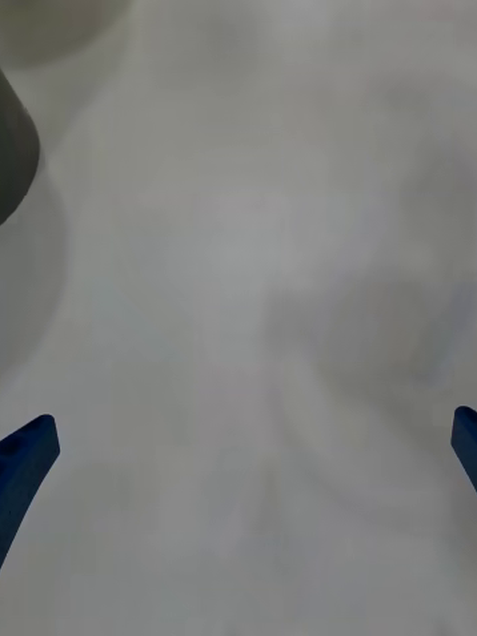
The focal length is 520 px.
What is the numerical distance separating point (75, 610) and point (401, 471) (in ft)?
0.714

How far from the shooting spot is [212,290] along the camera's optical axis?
1.225 feet

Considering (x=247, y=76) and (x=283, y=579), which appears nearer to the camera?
(x=283, y=579)

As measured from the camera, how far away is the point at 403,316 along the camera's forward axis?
35.2cm

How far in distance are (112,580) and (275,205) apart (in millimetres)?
271

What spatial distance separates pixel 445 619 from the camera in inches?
12.12

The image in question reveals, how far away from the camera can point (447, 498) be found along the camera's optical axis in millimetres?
322

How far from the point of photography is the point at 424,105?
389 millimetres

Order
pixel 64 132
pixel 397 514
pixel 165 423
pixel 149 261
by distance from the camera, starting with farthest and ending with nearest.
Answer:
pixel 64 132, pixel 149 261, pixel 165 423, pixel 397 514

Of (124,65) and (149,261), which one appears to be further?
(124,65)

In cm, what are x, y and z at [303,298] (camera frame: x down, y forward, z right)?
(-1.4, 36.4, 4.5)

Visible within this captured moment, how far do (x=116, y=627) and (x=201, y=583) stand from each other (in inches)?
2.24

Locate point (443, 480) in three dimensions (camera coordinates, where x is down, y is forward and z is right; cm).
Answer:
(10.0, 32.5, 12.6)

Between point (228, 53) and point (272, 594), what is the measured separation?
1.312ft

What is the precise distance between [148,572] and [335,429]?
145 mm

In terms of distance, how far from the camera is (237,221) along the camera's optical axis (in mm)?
384

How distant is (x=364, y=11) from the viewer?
41.7 centimetres

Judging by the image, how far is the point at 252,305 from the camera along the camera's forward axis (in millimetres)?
367

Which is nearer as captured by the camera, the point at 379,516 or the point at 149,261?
the point at 379,516

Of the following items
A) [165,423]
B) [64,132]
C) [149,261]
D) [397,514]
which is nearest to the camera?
[397,514]

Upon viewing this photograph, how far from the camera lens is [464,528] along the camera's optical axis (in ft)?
1.041

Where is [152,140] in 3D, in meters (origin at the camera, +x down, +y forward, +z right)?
(-0.142, 0.411, -0.069)

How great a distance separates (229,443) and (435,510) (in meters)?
0.132
